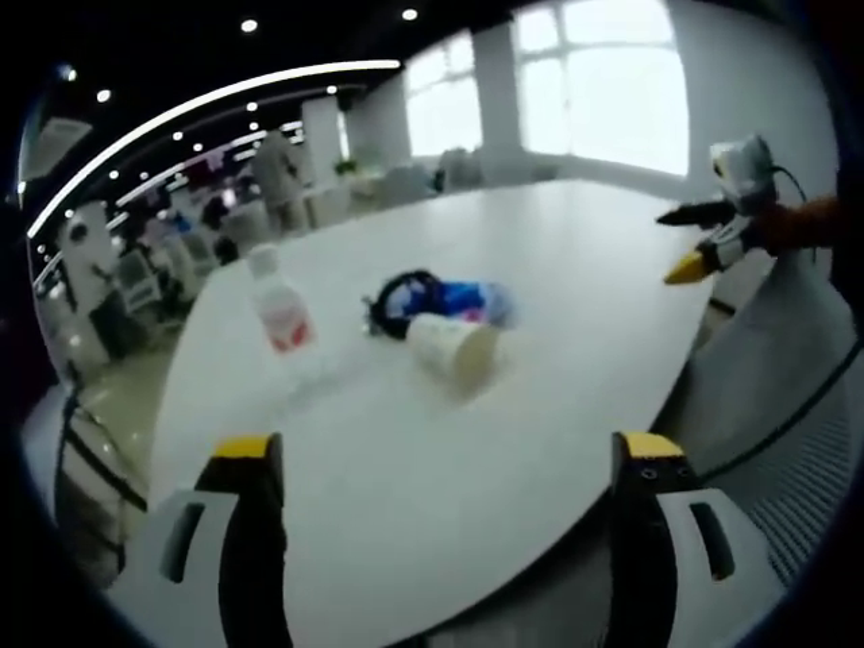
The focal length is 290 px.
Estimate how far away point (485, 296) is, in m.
0.394
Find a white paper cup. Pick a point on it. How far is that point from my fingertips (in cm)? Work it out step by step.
Where the fingertips would meet: pixel (437, 428), depth ~ 12.4 cm
White paper cup: pixel (454, 347), depth ~ 27.9 cm
Forward = object depth - fingertip depth = 27.9 - 12.4 = 15.5 cm
Right of the fingertips ~ 1.3 cm
Down from the fingertips ~ -2.1 cm
Distance = sqrt(forward**2 + right**2 + down**2) = sqrt(15.5**2 + 1.3**2 + (-2.1)**2) = 15.7 cm
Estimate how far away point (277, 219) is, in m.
2.321
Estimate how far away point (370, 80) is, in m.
4.135
